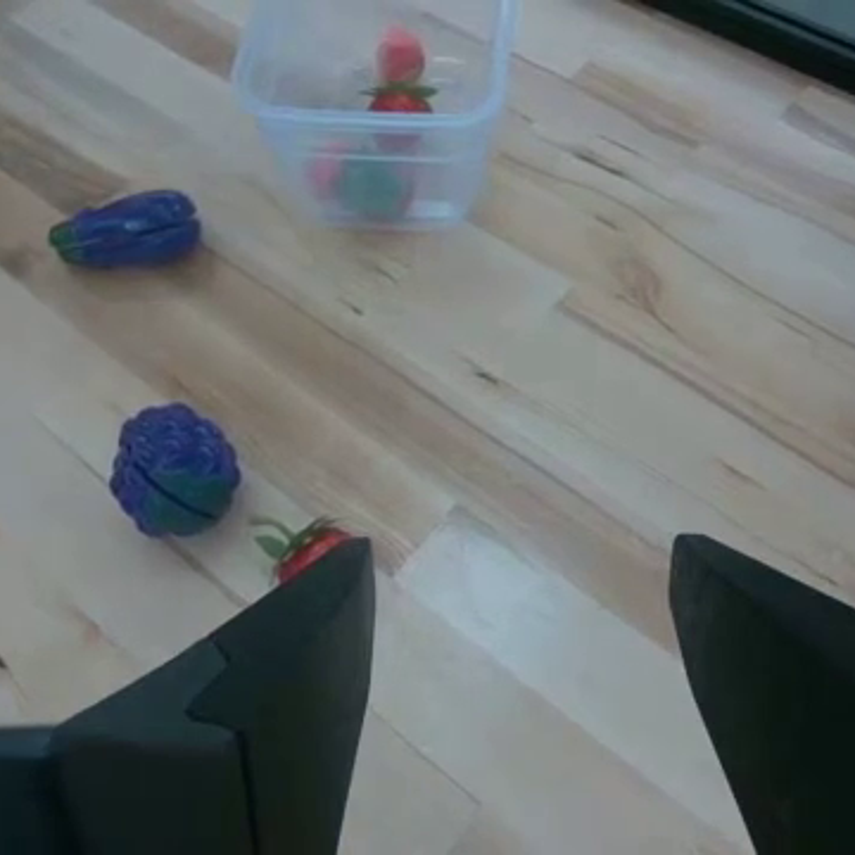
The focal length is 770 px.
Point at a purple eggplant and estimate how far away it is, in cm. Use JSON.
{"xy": [134, 233], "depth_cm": 38.1}
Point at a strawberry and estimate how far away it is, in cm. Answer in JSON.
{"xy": [319, 530], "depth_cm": 30.2}
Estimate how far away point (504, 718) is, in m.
0.296
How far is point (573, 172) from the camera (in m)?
0.436
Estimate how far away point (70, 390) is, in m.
0.363
